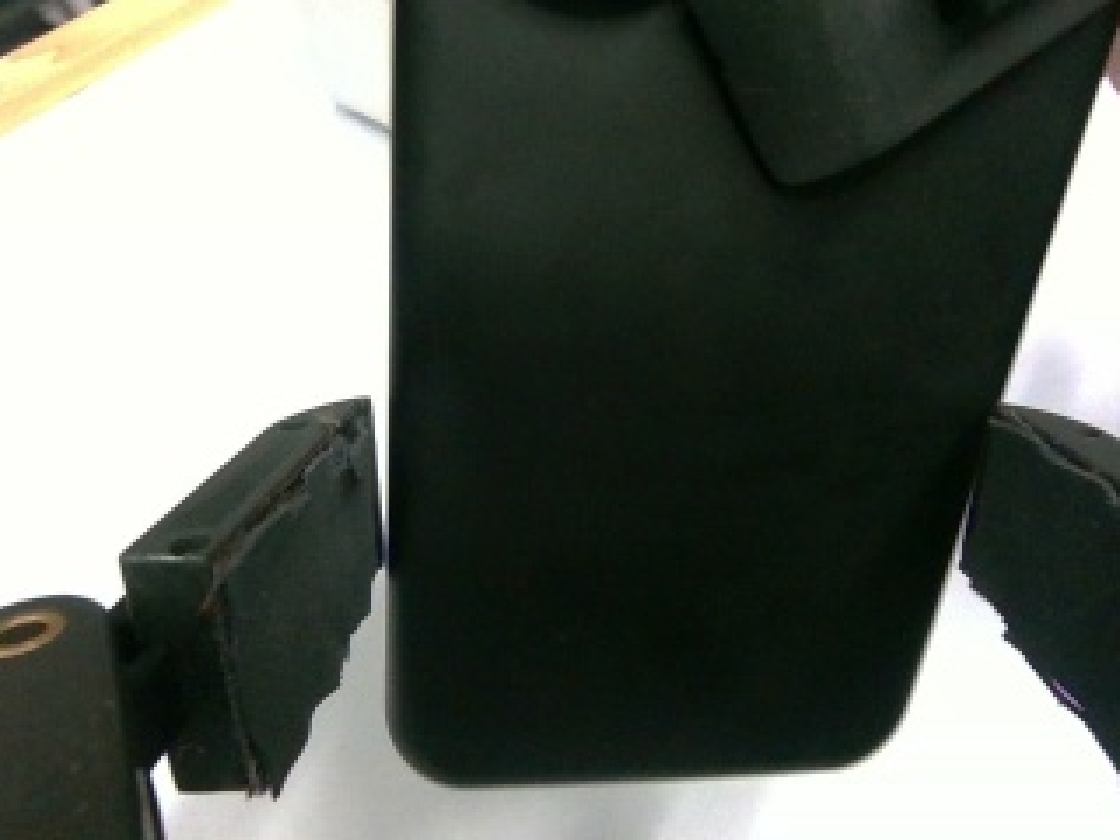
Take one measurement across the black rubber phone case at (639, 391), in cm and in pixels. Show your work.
True span ≈ 6.9 cm
Edge pixels: (393, 391), (999, 391)
Span in pixels = 999 − 393 = 606 px
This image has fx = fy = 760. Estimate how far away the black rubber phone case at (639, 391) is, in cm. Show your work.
Depth = focal length × true span / span in pixels = 760 × 6.9 / 606 = 8.7 cm
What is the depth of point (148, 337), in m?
0.26
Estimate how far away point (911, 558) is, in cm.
9.4
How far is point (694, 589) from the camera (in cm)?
9.1
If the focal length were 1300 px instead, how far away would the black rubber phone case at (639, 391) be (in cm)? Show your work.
Depth = focal length × true span / span in pixels = 1300 × 6.9 / 606 = 14.8 cm
